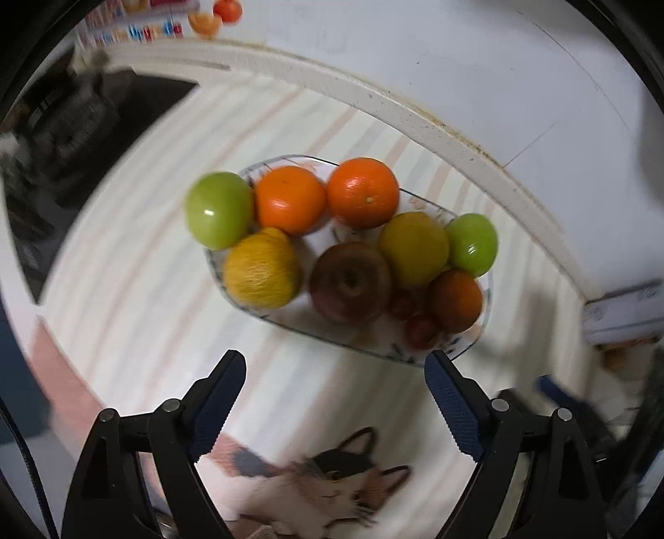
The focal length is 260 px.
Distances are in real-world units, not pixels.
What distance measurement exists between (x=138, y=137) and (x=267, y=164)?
0.713 feet

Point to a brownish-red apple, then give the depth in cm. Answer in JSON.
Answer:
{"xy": [351, 281], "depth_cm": 16.8}

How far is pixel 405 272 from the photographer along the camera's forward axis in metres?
0.195

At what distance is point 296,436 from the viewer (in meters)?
0.197

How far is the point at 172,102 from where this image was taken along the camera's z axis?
0.796ft

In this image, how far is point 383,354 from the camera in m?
0.197

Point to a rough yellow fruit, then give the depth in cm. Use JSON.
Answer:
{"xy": [262, 268], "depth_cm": 16.0}

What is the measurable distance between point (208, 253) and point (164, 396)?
0.470 feet

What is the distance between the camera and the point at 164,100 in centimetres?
24.2

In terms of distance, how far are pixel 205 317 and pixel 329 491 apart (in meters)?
0.206

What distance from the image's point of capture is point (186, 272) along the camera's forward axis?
210 millimetres

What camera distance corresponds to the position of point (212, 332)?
204 millimetres

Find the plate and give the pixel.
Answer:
(419, 362)

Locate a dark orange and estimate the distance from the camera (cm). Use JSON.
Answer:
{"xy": [455, 300], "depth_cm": 18.8}

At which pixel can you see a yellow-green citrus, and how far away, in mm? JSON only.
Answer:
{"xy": [413, 248], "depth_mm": 186}

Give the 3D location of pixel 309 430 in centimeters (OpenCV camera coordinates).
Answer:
(-2.2, 13.3, 20.0)

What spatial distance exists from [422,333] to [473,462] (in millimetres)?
200

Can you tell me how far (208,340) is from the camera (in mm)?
202

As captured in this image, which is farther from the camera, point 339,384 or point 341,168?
point 339,384

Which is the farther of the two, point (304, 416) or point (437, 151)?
point (437, 151)

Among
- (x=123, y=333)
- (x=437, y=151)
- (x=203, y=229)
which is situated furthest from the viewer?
(x=437, y=151)

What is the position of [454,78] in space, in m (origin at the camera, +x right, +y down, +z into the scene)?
(0.129, -0.218, 0.184)
